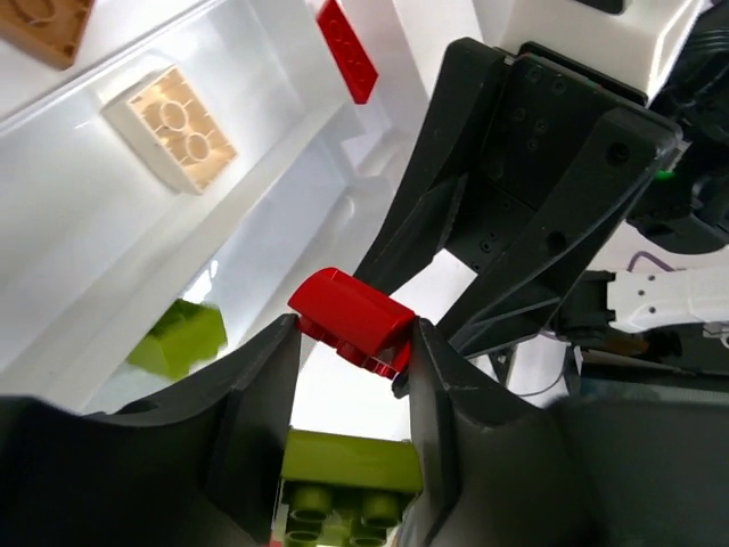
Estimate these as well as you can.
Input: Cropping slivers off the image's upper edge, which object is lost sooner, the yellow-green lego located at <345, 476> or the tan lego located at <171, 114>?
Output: the tan lego
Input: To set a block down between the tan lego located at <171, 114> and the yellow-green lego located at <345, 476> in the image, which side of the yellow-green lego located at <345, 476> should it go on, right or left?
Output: left
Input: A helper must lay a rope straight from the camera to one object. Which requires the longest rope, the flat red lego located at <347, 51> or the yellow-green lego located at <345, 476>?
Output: the flat red lego
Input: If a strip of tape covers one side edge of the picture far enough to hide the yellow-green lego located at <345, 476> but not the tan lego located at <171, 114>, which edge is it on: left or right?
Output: right
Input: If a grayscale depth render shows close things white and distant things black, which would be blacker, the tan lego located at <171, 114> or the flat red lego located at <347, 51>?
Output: the flat red lego
